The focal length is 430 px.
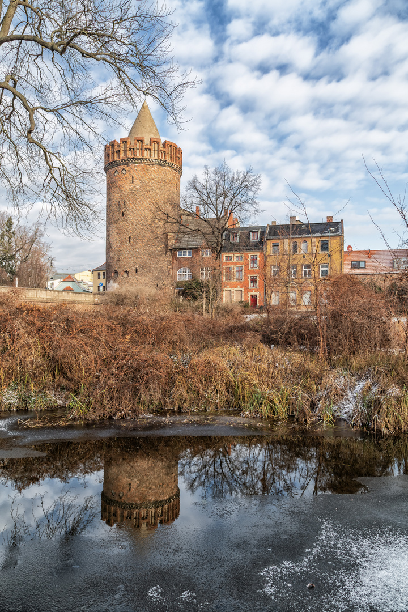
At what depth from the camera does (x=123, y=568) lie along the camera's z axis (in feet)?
11.4

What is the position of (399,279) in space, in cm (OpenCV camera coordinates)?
(417, -56, 925)

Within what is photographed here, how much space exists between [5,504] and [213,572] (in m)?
2.43

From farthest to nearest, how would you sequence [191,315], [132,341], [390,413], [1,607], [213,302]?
[213,302]
[191,315]
[132,341]
[390,413]
[1,607]

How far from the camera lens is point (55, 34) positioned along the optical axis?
9.60 m

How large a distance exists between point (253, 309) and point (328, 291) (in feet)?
68.7

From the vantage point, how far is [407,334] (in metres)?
9.63

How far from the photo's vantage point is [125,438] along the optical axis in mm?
7082

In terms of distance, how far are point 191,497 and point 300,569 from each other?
1.63 meters

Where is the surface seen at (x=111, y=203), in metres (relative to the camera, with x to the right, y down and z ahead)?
(-8.13, -9.03, 38.38)

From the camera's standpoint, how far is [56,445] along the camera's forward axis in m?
6.72

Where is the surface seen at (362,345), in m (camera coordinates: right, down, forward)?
(4.09, 1.02, 11.23)

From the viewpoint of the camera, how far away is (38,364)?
9.54 meters

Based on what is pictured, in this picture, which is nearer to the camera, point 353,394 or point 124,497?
point 124,497

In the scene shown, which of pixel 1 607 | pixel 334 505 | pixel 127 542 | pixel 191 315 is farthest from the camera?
pixel 191 315

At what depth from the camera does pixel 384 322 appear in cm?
1131

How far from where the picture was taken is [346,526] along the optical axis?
428 centimetres

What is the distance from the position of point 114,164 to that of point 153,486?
119 feet

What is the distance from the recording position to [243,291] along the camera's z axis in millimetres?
44594

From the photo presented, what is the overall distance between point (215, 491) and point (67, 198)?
8271 millimetres

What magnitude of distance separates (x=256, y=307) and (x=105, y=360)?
32.4 meters

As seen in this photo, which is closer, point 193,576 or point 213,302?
point 193,576

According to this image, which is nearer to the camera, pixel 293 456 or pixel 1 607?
pixel 1 607
